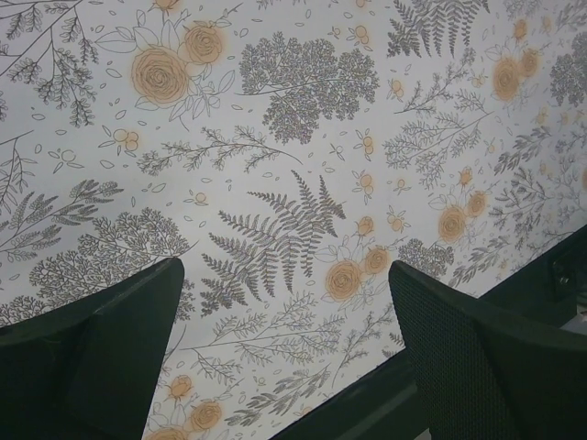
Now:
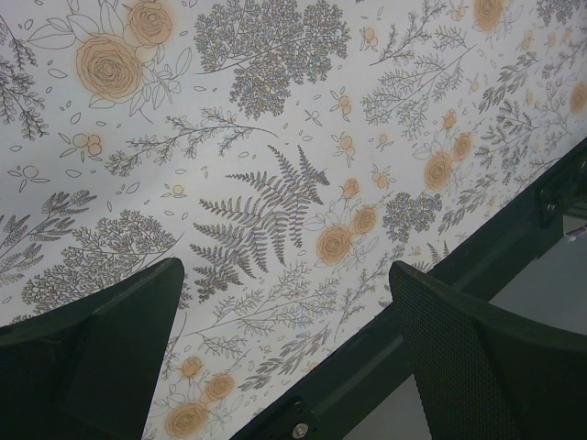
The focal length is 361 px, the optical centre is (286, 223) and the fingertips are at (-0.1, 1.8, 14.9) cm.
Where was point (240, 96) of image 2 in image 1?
[272, 120]
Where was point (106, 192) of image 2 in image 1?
[133, 187]
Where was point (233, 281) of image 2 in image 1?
[238, 300]
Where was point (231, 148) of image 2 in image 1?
[257, 166]
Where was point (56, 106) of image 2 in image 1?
[106, 101]
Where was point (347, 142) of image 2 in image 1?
[366, 180]
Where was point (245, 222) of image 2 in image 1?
[259, 241]
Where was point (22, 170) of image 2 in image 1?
[61, 152]
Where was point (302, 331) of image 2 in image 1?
[300, 368]
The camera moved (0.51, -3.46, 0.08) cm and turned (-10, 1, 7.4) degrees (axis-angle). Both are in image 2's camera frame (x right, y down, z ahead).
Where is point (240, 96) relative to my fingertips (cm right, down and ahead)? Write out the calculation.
Match in image 1: (272, 120)
Lens distortion: small
With the camera's turn undone = (272, 120) rotated by (10, -1, -7.4) degrees = (246, 51)
Parallax in y = 51 - 96 = -45 px
Pixels from centre = 51 - 223 = -172 px
Depth = (focal length * move down - pixels from centre * move ahead) / parallax = (361 * (-3.46) - (-172) * 0.08) / (-45) = (-1249.06 - (-13.76)) / (-45) = -1235.3 / (-45) = 27.5 cm
Right of the camera = (x - centre x) * depth / focal length = (240 - 286) * 27.5 / 361 = -3.5 cm
Down from the camera = (y - centre y) * depth / focal length = (96 - 223) * 27.5 / 361 = -9.7 cm
Offset = (right, down, depth) - fingertips = (-3.5, -9.7, 27.5) - (-0.1, 1.8, 14.9) = (-3.4, -11.5, 12.6) cm
Is that point where the fingertips would close? no
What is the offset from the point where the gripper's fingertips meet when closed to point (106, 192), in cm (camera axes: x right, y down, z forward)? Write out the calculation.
Match in image 1: (133, 187)
Lens distortion: small
With the camera's turn undone = (133, 187) rotated by (10, -1, -7.4) degrees = (113, 143)
Parallax in y = 143 - 192 = -49 px
Pixels from centre = 143 - 223 = -80 px
Depth = (focal length * move down - pixels from centre * move ahead) / parallax = (361 * (-3.46) - (-80) * 0.08) / (-49) = (-1249.06 - (-6.4)) / (-49) = -1242.66 / (-49) = 25.4 cm
Right of the camera = (x - centre x) * depth / focal length = (106 - 286) * 25.4 / 361 = -12.7 cm
Down from the camera = (y - centre y) * depth / focal length = (192 - 223) * 25.4 / 361 = -2.2 cm
Offset = (right, down, depth) - fingertips = (-12.7, -2.2, 25.4) - (-0.1, 1.8, 14.9) = (-12.6, -4.0, 10.5) cm
Is that point where the fingertips would close? no
